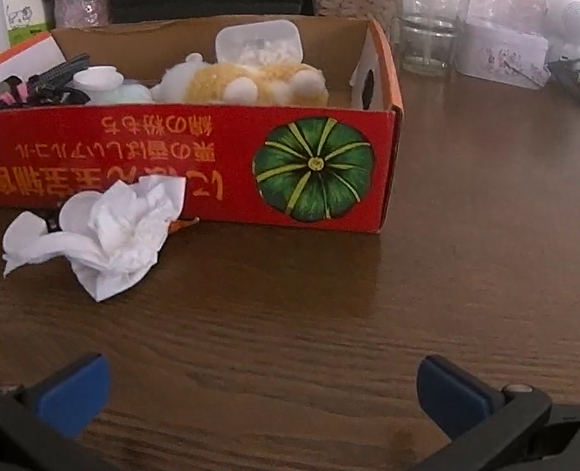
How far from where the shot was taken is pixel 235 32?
33.1 centimetres

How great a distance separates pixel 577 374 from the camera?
0.573ft

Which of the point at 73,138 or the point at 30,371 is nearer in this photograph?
the point at 30,371

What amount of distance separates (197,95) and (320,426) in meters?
0.215

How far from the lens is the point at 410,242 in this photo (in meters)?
0.248

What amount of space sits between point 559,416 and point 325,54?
388 millimetres

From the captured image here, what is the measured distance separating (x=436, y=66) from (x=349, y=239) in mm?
334

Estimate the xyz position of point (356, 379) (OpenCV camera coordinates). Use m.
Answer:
(0.026, 0.056, 0.179)

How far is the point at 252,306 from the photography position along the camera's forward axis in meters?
0.211

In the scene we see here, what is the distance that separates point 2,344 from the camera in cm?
18.4

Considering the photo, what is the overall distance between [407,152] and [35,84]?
0.275 metres

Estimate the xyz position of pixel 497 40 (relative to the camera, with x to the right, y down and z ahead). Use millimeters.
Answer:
(237, -220, 467)

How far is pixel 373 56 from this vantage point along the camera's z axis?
0.342 m

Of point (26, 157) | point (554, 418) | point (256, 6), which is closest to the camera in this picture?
point (554, 418)

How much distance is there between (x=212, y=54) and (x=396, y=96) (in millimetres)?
256

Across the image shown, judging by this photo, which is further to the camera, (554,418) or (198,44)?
(198,44)

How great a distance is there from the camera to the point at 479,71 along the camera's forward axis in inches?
19.41

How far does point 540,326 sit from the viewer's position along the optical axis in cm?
19.9

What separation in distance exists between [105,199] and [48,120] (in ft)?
0.190

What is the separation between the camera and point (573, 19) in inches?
18.81

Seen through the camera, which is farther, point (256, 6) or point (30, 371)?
point (256, 6)

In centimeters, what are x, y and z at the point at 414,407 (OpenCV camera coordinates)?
(4.8, 6.5, 16.7)

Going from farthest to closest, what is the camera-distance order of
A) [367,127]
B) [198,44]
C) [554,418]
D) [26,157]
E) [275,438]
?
[198,44]
[26,157]
[367,127]
[275,438]
[554,418]
